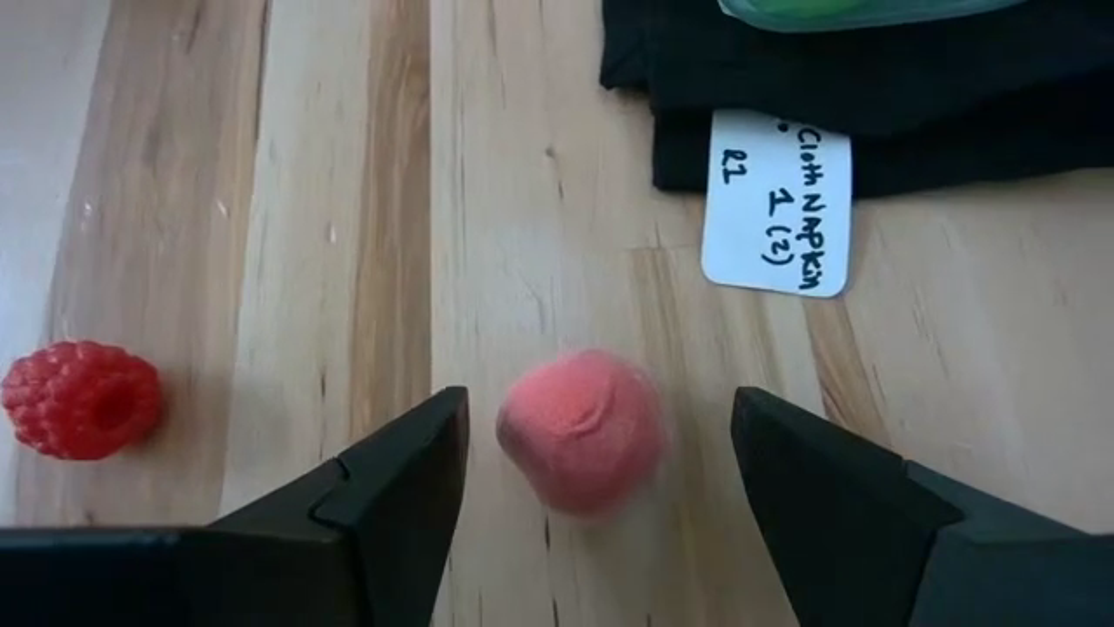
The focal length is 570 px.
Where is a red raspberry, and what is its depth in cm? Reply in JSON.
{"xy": [79, 399], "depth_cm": 10.5}
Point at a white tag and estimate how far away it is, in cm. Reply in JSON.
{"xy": [778, 206], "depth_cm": 13.9}
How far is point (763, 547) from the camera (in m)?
0.121
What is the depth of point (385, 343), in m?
0.132
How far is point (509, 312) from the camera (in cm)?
13.6
